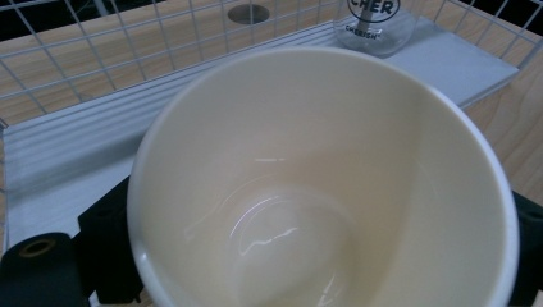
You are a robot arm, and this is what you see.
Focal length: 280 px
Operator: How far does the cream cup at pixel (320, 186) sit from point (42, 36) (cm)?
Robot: I get 34.4 cm.
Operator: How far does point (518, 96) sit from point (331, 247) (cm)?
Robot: I get 25.4 cm.
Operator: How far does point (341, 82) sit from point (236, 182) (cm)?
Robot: I get 5.7 cm.
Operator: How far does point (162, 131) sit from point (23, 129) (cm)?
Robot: I get 19.1 cm.
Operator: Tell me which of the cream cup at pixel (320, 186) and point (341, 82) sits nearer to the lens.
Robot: That would be point (341, 82).
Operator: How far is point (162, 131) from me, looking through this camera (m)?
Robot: I'd say 0.075 m.
